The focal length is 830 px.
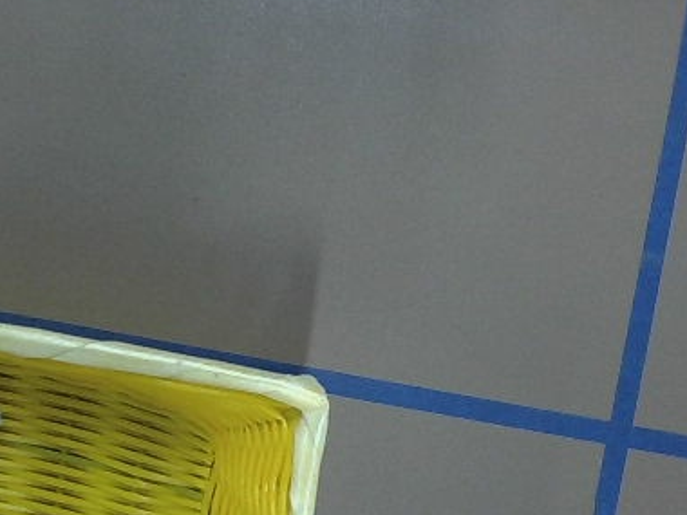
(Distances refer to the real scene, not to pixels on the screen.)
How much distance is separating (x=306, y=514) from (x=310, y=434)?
0.027 metres

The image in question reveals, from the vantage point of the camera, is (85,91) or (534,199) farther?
(534,199)

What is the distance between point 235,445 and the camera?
0.318m

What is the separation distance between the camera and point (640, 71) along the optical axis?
14.96 inches

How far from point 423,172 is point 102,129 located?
141mm

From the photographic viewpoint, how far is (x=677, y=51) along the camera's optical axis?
1.253 ft

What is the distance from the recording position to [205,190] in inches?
14.06

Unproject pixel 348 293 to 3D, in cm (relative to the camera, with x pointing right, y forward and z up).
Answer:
(0.2, 36.4, -1.6)

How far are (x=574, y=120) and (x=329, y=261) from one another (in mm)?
123

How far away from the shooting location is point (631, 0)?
0.380 m

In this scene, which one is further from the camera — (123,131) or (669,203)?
(669,203)

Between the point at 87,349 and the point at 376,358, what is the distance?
135 mm

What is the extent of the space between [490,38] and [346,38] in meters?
0.063

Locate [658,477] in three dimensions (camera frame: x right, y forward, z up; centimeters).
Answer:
(13.8, 38.2, -9.7)

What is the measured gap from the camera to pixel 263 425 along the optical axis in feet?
0.988

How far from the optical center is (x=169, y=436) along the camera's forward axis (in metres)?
0.341

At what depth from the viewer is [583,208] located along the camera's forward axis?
377 mm

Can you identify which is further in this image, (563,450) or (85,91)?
(563,450)

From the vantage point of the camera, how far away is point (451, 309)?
14.56 inches

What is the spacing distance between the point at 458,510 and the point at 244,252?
0.479ft

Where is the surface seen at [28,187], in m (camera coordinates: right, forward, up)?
(-0.136, 0.348, 0.030)
